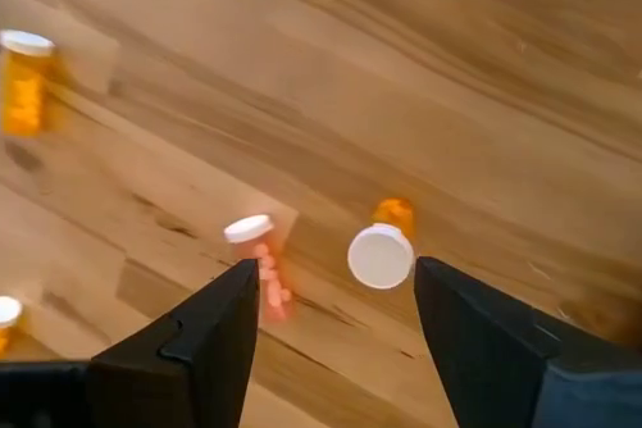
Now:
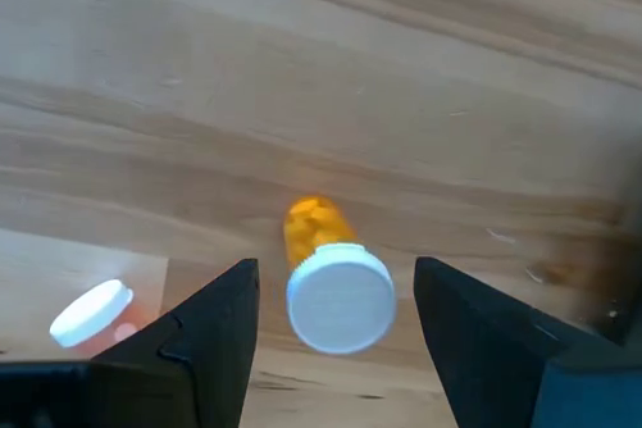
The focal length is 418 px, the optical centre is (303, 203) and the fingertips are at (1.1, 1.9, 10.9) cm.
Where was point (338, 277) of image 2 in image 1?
[380, 242]
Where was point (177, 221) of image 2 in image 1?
[311, 191]
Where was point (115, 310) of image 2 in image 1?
[261, 231]
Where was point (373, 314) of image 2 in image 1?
[394, 268]
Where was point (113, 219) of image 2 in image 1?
[274, 179]
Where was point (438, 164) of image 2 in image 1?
[499, 203]
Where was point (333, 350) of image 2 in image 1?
[373, 285]
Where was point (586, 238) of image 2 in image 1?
[619, 297]
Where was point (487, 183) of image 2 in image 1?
[536, 228]
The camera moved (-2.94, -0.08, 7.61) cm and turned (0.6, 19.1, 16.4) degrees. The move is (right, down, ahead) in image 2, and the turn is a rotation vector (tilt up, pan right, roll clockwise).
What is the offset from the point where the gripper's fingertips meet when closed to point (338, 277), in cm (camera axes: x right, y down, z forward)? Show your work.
Match in image 1: (380, 242)
Lens distortion: small
Without the rotation = (380, 242) rotated by (-0.6, -19.1, -16.4) degrees = (250, 243)
Parallax in x = 250 − 338 = -88 px
Pixels from centre = 250 − 303 = -53 px
Depth = (focal length × move right − pixels from centre × move ahead) ÷ parallax = (418 × (-2.94) − (-53) × 7.61) ÷ (-88) = (-1228.92 − (-403.33)) ÷ (-88) = -825.59 ÷ (-88) = 9.4 cm
Right of the camera = (x − centre x) × depth ÷ focal length = (338 − 303) × 9.4 ÷ 418 = 0.8 cm
Down from the camera = (y − centre y) × depth ÷ focal length = (277 − 203) × 9.4 ÷ 418 = 1.7 cm
From the fingertips = (right, down, depth) − fingertips = (0.8, 1.7, 9.4) − (1.1, 1.9, 10.9) = (-0.3, -0.2, -1.5) cm
Is that point where the fingertips would close? yes
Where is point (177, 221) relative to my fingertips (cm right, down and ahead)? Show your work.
Match in image 1: (311, 191)
Lens distortion: small, but the point shifts too little to triangulate reliably
Depth ≈ 15.3 cm
Right of the camera = (x − centre x) × depth ÷ focal length = (177 − 303) × 15.3 ÷ 418 = -4.6 cm
Down from the camera = (y − centre y) × depth ÷ focal length = (221 − 203) × 15.3 ÷ 418 = 0.7 cm
From the fingertips = (right, down, depth) − fingertips = (-4.6, 0.7, 15.3) − (1.1, 1.9, 10.9) = (-5.7, -1.2, 4.4) cm
Is that point where the fingertips would close? no
